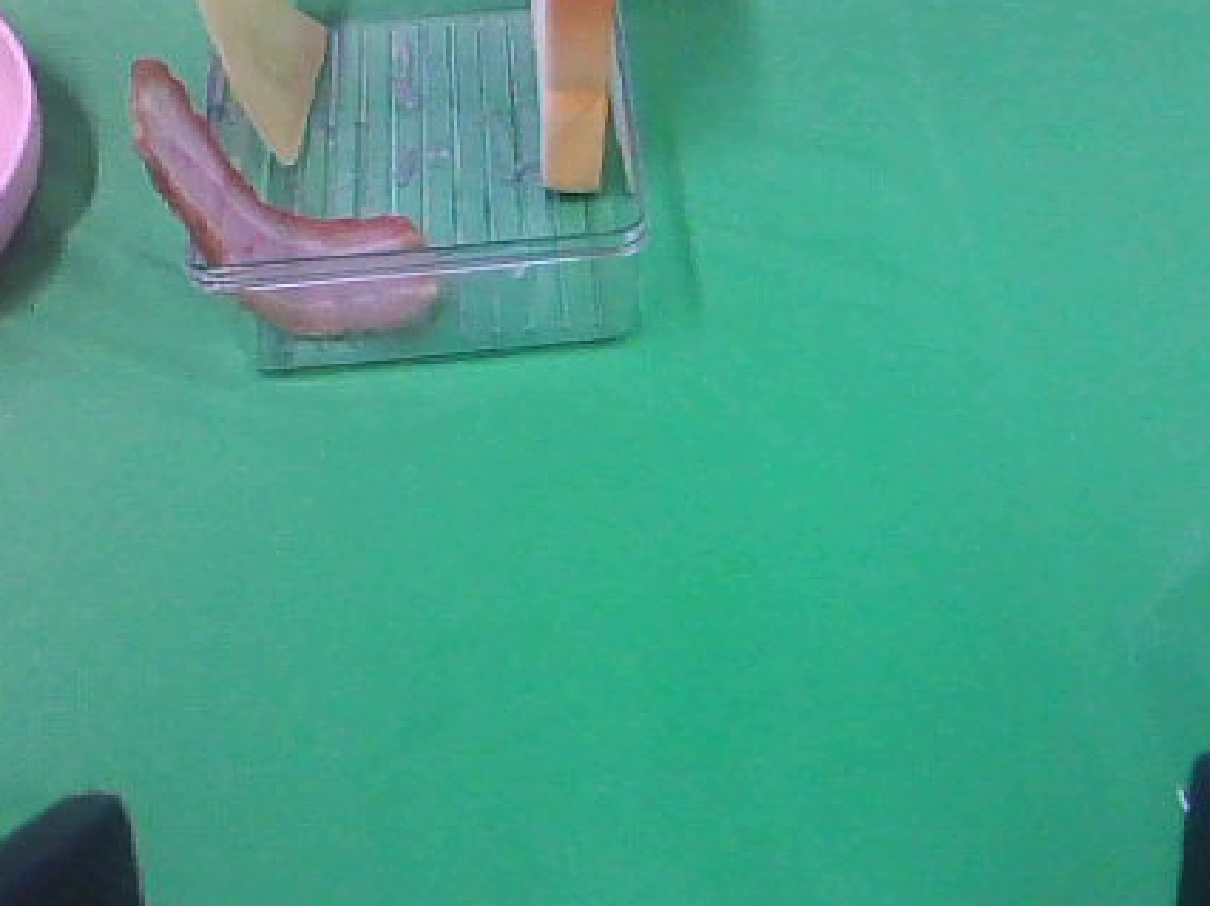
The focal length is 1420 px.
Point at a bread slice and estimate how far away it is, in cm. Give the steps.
Location: (566, 21)
Opposite edges: (535, 29), (612, 33)
Size in the image = sqrt((612 - 535)^2 + (33 - 29)^2) = 77 px
True size ≈ 2.3 cm
Distance from the camera = focal length * true size / size in the image = 1420 * 2.3 / 77 = 42.4 cm
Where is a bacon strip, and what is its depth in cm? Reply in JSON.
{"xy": [231, 225], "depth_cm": 41.8}
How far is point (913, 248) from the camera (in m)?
0.463
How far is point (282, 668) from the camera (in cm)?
37.9
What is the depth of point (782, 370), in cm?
43.4
